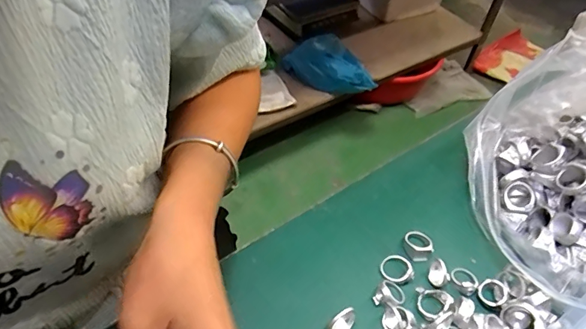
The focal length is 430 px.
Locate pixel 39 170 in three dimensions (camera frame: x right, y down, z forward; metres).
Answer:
(-0.115, 0.003, 0.195)

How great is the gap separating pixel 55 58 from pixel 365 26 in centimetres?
146.6

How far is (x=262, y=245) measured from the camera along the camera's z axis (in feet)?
1.13

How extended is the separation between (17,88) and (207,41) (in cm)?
11.3

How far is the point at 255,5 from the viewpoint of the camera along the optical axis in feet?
0.85

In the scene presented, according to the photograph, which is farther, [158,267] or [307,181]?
[307,181]

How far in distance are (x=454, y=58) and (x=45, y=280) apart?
179.6 cm

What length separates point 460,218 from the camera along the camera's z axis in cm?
38.6

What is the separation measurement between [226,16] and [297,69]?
3.440 ft

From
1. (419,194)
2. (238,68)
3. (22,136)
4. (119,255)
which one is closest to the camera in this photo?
(22,136)

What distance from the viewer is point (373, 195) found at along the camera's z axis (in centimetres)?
39.3

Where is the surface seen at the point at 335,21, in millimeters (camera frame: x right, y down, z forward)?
(151, -511, 1529)

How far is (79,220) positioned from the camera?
224 millimetres

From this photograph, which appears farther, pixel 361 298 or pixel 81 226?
pixel 361 298

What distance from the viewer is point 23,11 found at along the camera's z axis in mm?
176

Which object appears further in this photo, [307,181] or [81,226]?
[307,181]

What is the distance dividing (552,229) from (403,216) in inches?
4.75

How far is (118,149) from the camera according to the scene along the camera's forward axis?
0.23 meters

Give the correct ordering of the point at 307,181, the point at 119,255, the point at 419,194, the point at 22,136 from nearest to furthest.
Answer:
the point at 22,136, the point at 119,255, the point at 419,194, the point at 307,181

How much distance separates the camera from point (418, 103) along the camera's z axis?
1.58 meters

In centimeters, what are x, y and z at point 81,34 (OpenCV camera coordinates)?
(-9.6, -5.9, 19.5)

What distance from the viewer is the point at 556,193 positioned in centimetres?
37.3

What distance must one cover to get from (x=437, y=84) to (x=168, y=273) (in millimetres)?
1649
